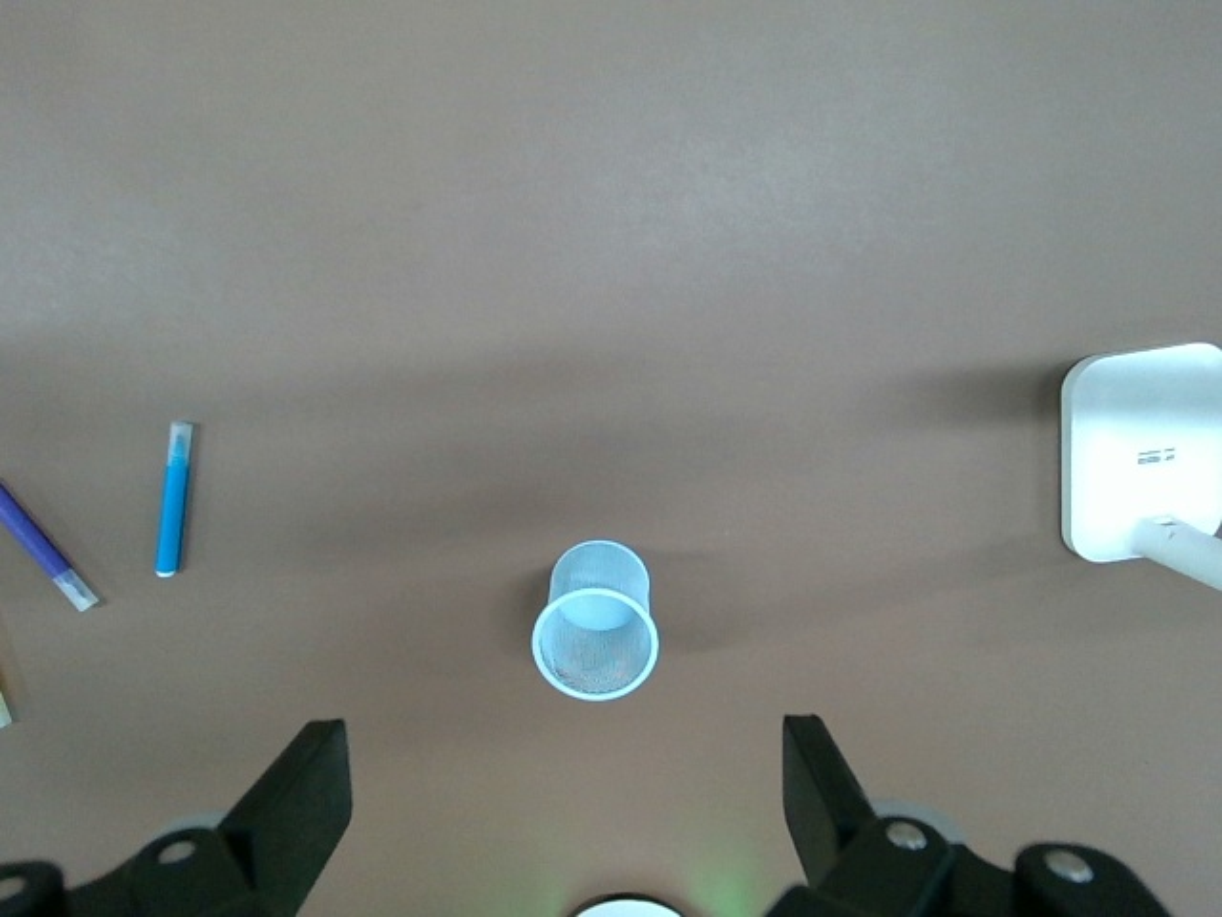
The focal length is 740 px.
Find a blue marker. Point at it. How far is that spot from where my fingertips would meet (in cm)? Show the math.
Where the fingertips would meet: at (566, 730), depth ≈ 16.4 cm
Blue marker: at (180, 430), depth ≈ 58.3 cm
Ahead = object depth − fingertip depth = 58.3 − 16.4 = 41.9 cm
Right of the fingertips ≈ -33.5 cm
Down from the fingertips ≈ -8.4 cm
Total distance = √(ahead² + right² + down²) = √(41.9² + (-33.5)² + (-8.4)²) = 54.3 cm
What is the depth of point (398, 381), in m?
0.575
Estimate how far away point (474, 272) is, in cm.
55.4
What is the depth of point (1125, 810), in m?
0.672
